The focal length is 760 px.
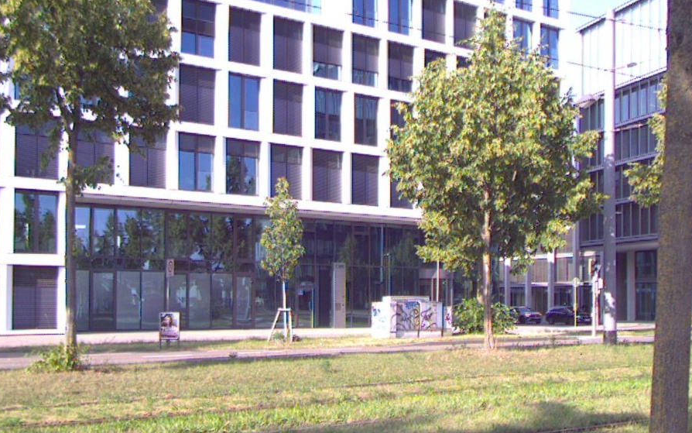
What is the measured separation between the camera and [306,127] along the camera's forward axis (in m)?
43.6

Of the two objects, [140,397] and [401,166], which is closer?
[140,397]

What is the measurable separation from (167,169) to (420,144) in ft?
74.5

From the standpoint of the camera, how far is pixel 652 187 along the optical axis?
3.93 m

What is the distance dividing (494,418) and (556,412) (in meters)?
1.01

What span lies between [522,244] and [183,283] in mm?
25534

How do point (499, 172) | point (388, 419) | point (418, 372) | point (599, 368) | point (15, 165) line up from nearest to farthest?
point (388, 419)
point (418, 372)
point (599, 368)
point (499, 172)
point (15, 165)

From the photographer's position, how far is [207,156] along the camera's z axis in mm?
40304

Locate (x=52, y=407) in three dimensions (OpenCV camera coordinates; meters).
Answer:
(-3.53, 2.19, 8.80)

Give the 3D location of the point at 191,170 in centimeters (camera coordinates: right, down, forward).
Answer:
(-815, -231, 3982)

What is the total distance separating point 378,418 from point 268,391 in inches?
105

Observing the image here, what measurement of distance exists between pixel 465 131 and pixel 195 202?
26.3 meters

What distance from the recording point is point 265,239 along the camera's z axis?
27.7 metres

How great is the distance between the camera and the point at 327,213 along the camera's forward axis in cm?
4671

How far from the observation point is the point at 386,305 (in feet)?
97.8

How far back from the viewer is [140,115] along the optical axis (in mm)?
14101

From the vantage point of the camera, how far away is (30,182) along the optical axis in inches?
1370

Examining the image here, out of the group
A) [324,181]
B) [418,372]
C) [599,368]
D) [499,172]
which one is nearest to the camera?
[418,372]

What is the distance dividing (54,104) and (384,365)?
7491 millimetres

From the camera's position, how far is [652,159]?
3.95 meters

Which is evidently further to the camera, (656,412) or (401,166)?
(401,166)

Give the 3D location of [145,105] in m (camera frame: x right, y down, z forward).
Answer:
(-3.75, -1.97, 14.17)

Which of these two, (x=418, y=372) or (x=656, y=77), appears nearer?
(x=656, y=77)
